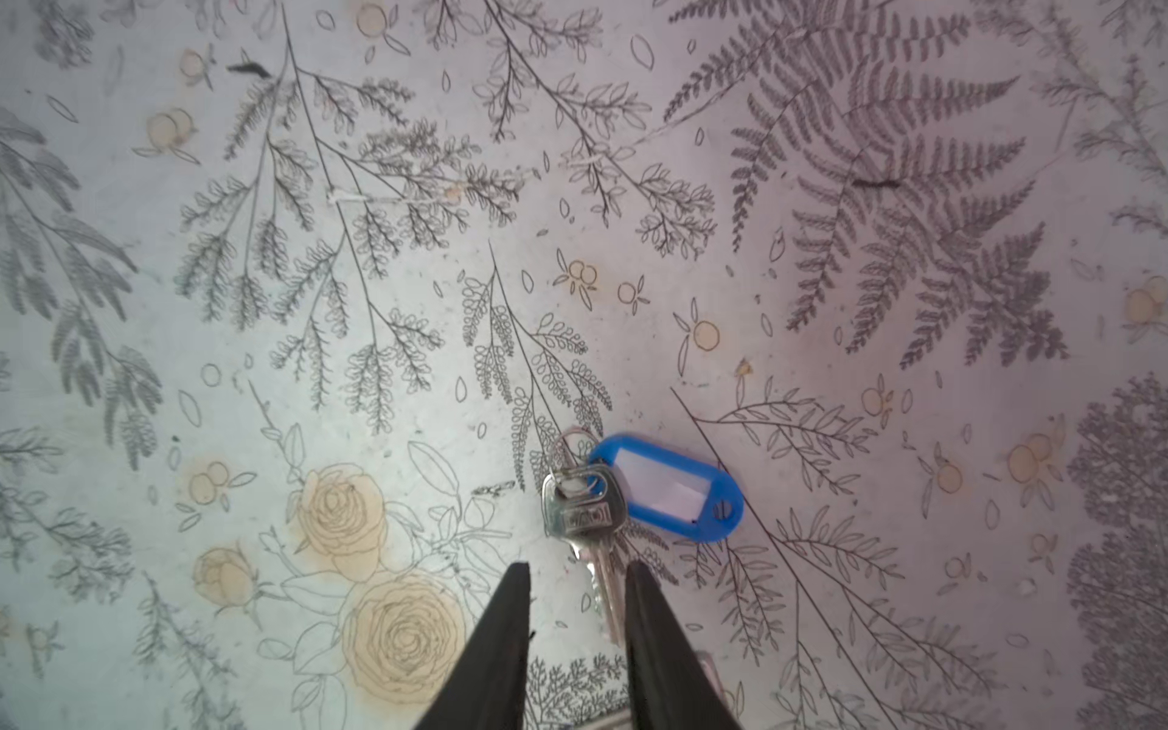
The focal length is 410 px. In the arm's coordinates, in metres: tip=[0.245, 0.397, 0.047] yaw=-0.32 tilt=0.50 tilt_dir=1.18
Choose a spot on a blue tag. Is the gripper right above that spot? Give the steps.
Blue tag: at (663, 516)
Going straight down, the gripper lands at: (569, 537)
Gap right in the image ≈ 0.028 m
Gap up in the image ≈ 0.006 m
Image right, in the arm's axes = (cos(yaw), sin(yaw)) = (cos(-0.32), sin(-0.32)) = (0.949, -0.315)
Image up, in the arm's axes = (-sin(yaw), cos(yaw)) = (0.315, 0.949)
Move = gap right · image right + gap up · image up = 0.028 · (0.949, -0.315) + 0.006 · (0.315, 0.949) = (0.028, -0.003) m
Goal = tip + move = (0.245, 0.397) + (0.028, -0.003) = (0.273, 0.394) m
Length of the move = √(0.028² + (-0.003)²) = 0.028 m
Lined up (within 0.02 m)? 0.028 ≥ 0.02, so no
